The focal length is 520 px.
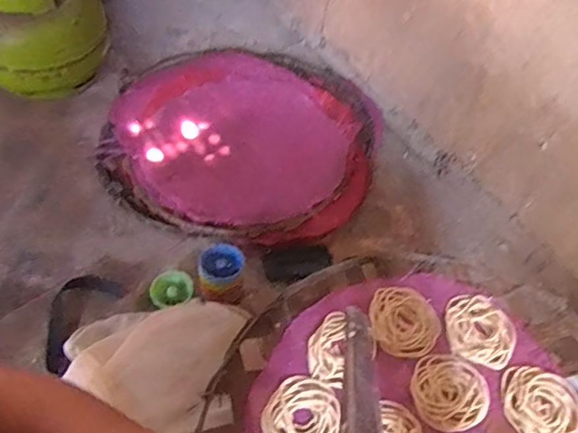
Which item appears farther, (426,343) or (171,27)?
(171,27)

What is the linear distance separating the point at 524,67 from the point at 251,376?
0.60 metres

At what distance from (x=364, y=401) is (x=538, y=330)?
31.0 cm

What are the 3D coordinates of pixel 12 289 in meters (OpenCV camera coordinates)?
(-0.413, 0.109, 0.777)

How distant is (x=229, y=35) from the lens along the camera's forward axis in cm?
125.3

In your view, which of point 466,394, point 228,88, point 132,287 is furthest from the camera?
point 228,88

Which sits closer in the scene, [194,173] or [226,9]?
[194,173]

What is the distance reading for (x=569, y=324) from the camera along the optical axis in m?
0.54

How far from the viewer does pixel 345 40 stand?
107.8cm

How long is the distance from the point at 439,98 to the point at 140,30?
711 mm

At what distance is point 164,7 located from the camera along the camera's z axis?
4.020ft

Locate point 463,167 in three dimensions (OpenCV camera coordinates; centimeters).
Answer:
(31.0, -8.7, 92.3)

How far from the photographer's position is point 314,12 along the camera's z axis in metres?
1.14

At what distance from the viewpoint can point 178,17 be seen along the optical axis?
1.23 m

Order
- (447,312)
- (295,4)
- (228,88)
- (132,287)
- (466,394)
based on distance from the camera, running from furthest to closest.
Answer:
(295,4) > (228,88) > (132,287) > (447,312) > (466,394)

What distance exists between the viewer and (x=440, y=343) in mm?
511

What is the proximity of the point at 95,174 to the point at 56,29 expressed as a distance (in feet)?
0.85

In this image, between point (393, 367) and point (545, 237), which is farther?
point (545, 237)

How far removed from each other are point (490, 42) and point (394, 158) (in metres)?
0.29

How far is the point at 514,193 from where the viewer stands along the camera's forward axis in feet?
2.80

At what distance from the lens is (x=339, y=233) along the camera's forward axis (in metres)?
0.88

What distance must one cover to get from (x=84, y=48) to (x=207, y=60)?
0.805 feet

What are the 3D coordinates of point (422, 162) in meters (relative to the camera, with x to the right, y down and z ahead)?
(0.256, -0.103, 1.000)
